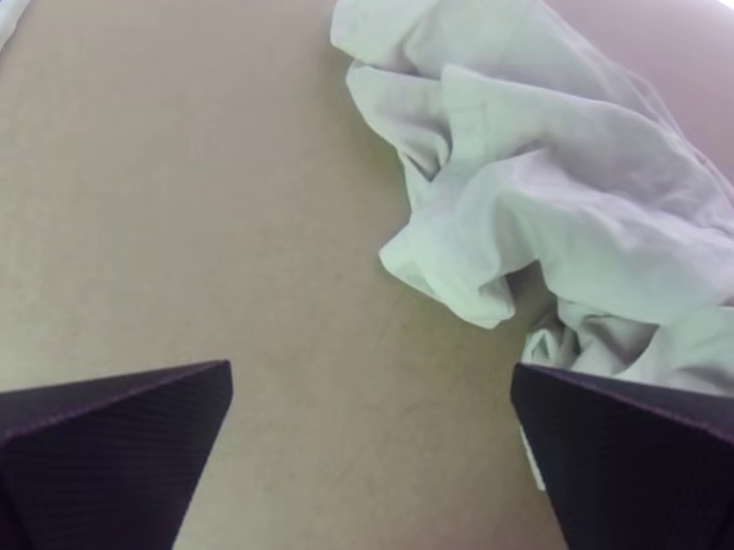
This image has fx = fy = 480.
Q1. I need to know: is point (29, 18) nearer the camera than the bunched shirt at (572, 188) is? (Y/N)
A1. N.

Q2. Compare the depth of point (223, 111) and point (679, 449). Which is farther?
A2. Of point (223, 111) and point (679, 449), the camera is farther from point (223, 111).

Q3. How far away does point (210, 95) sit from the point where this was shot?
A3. The camera is separated from point (210, 95) by 25.3 cm.

